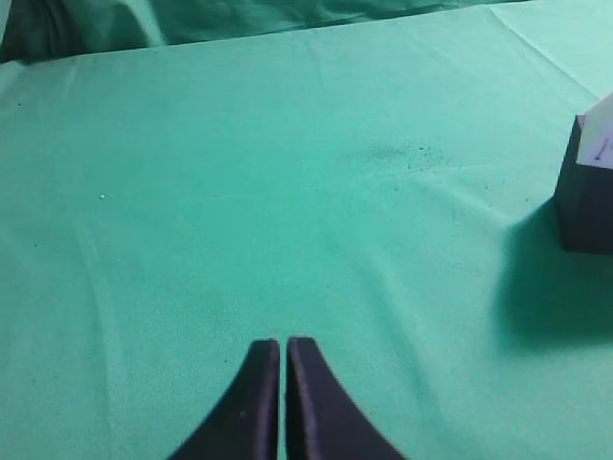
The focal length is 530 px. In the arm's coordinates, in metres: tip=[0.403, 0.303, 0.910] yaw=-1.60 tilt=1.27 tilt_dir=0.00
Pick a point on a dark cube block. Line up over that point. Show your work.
Dark cube block: at (587, 209)
Spot straight below the gripper: below the picture
Error right in the picture ≈ 0.167 m
Error up in the picture ≈ 0.177 m
Picture right, in the arm's axes = (cos(yaw), sin(yaw)) = (cos(-1.60), sin(-1.60)) = (-0.029, -1.000)
Picture up, in the arm's axes = (-sin(yaw), cos(yaw)) = (1.000, -0.029)
Move = error right × picture right + error up × picture up = 0.167 × (-0.029, -1.000) + 0.177 × (1.000, -0.029) = (0.172, -0.172) m
New position = tip + move = (0.403, 0.303) + (0.172, -0.172) = (0.575, 0.131) m
Distance to move = √(0.172² + (-0.172)²) = 0.243 m
Lined up before the move (within 0.02 m)? 0.243 ≥ 0.02, so no
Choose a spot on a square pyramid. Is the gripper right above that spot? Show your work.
Square pyramid: at (605, 134)
Spot straight below the gripper: below the picture
Error right in the picture ≈ 0.177 m
Error up in the picture ≈ 0.198 m
Picture right, in the arm's axes = (cos(yaw), sin(yaw)) = (cos(-1.60), sin(-1.60)) = (-0.029, -1.000)
Picture up, in the arm's axes = (-sin(yaw), cos(yaw)) = (1.000, -0.029)
Move = error right × picture right + error up × picture up = 0.177 × (-0.029, -1.000) + 0.198 × (1.000, -0.029) = (0.193, -0.183) m
New position = tip + move = (0.403, 0.303) + (0.193, -0.183) = (0.596, 0.120) m
Distance to move = √(0.193² + (-0.183)²) = 0.266 m
Lined up (within 0.02 m)? 0.266 ≥ 0.02, so no
